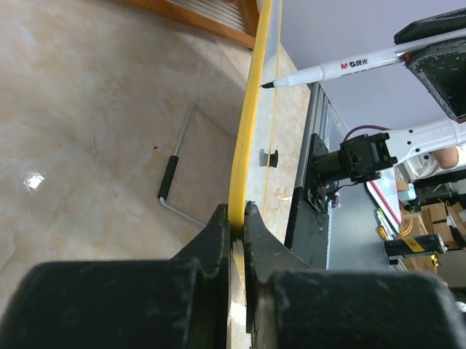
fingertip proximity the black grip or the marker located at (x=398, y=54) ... the marker
